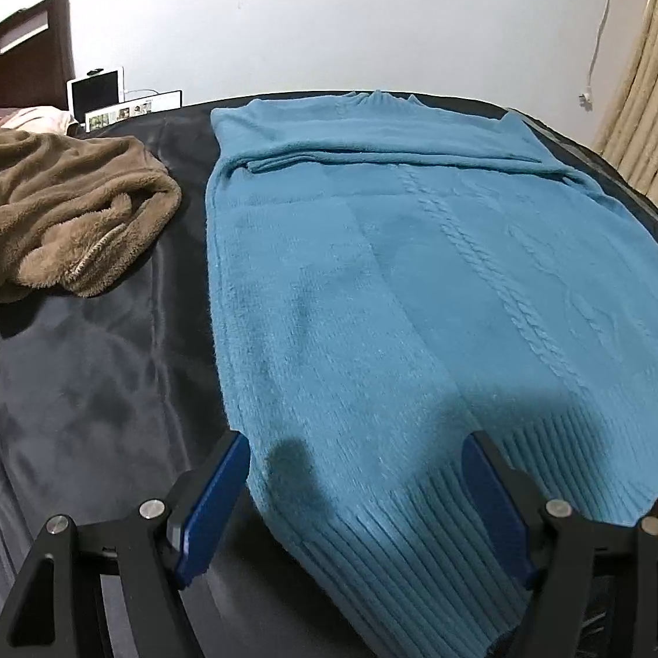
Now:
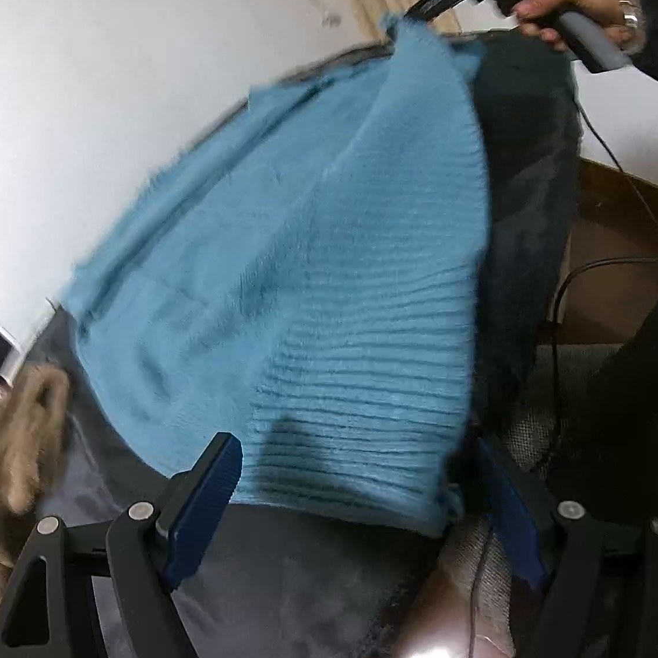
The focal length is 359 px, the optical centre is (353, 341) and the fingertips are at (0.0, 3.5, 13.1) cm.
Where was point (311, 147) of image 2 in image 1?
[548, 238]
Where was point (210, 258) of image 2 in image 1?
[417, 251]
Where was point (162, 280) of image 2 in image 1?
[356, 217]
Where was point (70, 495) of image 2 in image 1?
[105, 328]
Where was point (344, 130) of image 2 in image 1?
[583, 254]
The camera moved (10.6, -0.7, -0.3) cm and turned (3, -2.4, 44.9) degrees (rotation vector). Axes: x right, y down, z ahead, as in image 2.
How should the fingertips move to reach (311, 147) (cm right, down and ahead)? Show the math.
In image 1: (548, 238)
Lens distortion: too large to triangulate
Estimated depth ≈ 27.9 cm
Right of the camera ≈ -3.7 cm
Down from the camera ≈ -16.9 cm
From the fingertips = (right, down, depth) − fingertips = (-3.7, -16.9, 27.9) − (0.0, 3.5, 13.1) = (-3.7, -20.4, 14.8) cm
Would closing now pinch that exact spot? no
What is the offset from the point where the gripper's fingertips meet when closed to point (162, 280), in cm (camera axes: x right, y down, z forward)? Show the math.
In image 1: (356, 217)
Lens distortion: too large to triangulate
Estimated depth ≈ 25.7 cm
Right of the camera ≈ -15.4 cm
Down from the camera ≈ -4.9 cm
From the fingertips = (right, down, depth) − fingertips = (-15.4, -4.9, 25.7) − (0.0, 3.5, 13.1) = (-15.4, -8.4, 12.6) cm
Would closing now pinch that exact spot? no
